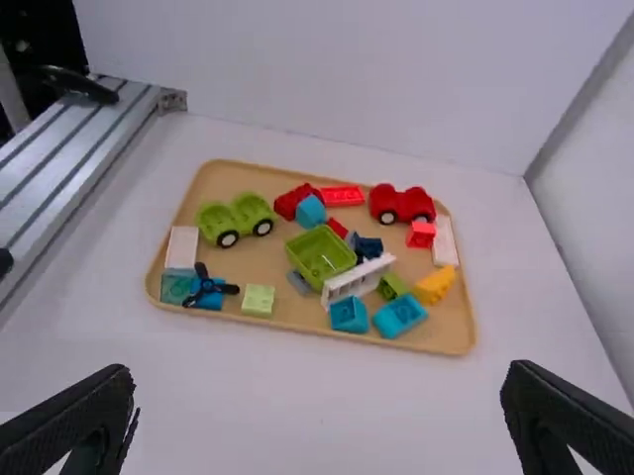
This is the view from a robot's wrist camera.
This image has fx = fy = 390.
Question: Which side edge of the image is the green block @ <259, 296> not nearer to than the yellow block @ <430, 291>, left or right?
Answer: right

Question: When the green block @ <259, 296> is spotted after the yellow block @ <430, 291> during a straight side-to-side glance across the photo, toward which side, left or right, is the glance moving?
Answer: left

